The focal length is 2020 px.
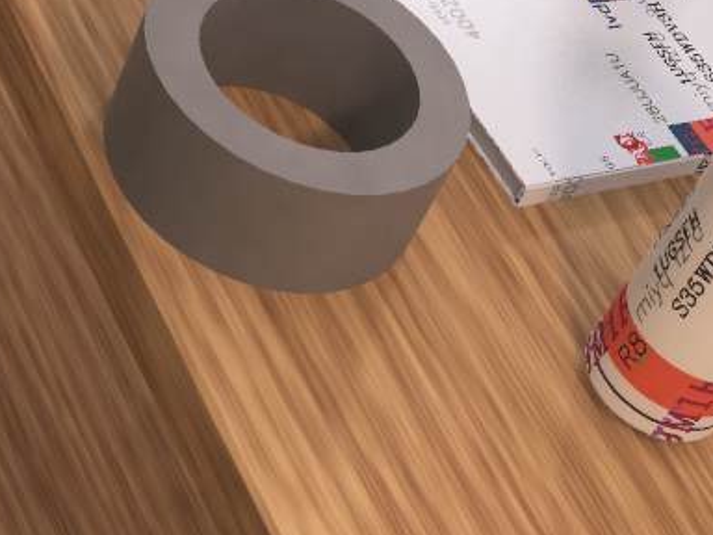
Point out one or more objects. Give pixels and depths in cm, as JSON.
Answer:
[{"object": "book", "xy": [606, 10], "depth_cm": 80.5}]

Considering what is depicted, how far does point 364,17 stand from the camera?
2.239 ft

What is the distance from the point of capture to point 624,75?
0.781m

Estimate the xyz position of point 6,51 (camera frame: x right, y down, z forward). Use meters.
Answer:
(-0.121, -0.075, 0.703)

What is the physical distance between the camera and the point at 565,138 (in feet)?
2.431

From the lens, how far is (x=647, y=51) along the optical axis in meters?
0.797

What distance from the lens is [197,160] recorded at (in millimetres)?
623

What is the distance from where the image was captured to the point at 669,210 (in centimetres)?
75.3

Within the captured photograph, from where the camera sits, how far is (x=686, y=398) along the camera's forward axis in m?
0.649

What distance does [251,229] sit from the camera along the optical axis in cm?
63.1

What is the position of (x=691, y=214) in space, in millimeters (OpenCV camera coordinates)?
(103, -16, 622)
